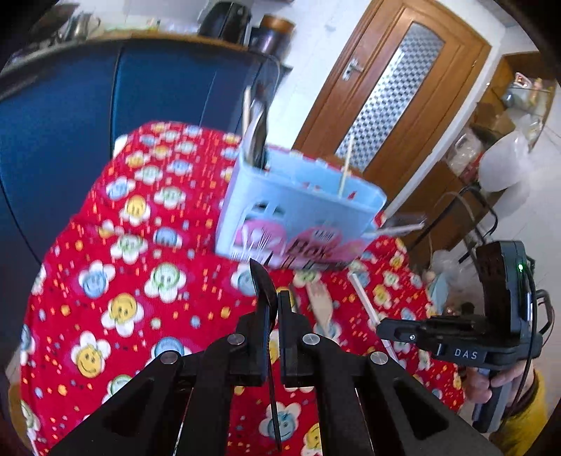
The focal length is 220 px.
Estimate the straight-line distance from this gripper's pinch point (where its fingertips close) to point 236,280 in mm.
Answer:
96

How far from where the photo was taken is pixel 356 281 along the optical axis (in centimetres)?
27.7

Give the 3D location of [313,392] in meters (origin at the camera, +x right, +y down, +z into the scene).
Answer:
(0.035, 0.142, 0.165)

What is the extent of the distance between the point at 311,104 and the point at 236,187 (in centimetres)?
146.3

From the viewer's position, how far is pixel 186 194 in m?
0.27

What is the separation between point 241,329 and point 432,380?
323 millimetres

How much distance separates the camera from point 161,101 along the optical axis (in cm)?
55.1

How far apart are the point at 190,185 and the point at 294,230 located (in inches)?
6.74

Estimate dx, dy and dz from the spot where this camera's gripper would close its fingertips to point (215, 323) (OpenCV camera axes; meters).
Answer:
(-0.054, 0.040, 0.050)

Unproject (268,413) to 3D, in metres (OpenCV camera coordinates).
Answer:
(-0.007, 0.146, 0.140)

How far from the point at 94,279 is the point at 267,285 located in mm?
170

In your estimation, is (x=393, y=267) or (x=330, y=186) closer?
(x=330, y=186)

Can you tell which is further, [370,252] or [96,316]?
[370,252]

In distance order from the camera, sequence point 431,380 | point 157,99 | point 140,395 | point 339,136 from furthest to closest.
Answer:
point 339,136
point 157,99
point 431,380
point 140,395

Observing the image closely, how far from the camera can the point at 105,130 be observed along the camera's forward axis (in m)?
0.42

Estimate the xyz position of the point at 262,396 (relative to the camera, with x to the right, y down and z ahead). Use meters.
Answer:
(-0.012, 0.133, 0.150)

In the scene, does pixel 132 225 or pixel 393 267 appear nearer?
pixel 132 225

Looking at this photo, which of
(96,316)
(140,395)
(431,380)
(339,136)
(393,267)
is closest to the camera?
(140,395)

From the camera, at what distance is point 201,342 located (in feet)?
0.54

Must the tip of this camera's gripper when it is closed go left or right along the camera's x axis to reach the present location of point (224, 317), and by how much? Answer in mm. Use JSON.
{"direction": "left", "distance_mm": 47}

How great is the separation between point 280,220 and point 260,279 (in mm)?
91

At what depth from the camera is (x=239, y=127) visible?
1.22 metres

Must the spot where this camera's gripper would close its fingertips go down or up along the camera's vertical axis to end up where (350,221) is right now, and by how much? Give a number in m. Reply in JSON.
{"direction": "up", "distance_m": 0.055}

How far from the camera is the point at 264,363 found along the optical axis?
0.07m

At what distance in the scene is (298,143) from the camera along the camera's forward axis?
4.940ft

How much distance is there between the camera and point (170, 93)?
0.56m

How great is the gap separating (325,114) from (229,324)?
152.0 cm
